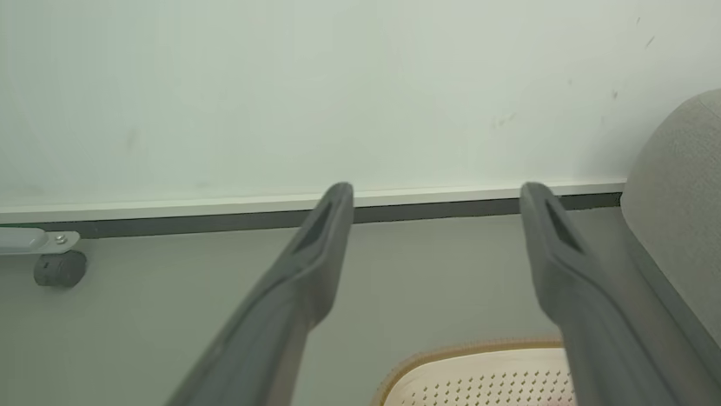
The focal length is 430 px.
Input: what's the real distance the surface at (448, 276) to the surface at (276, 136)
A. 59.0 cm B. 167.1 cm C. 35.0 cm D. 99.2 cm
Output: C.
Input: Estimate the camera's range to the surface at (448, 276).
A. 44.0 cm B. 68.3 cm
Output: B.
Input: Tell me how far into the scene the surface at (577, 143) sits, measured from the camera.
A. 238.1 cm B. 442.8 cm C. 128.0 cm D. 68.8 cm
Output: D.
